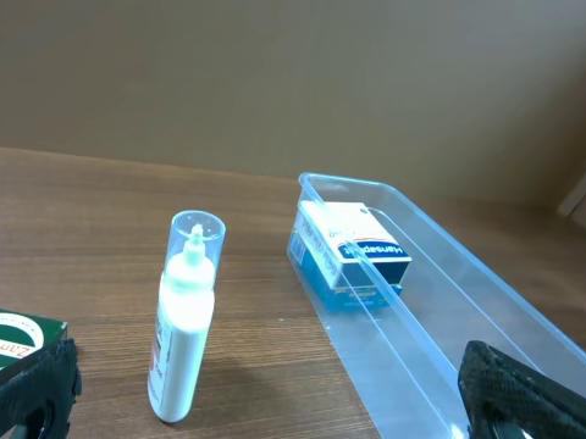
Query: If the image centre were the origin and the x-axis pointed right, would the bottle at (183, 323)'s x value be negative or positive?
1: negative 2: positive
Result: 1
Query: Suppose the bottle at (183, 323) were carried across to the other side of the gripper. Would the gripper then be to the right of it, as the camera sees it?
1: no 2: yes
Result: 1
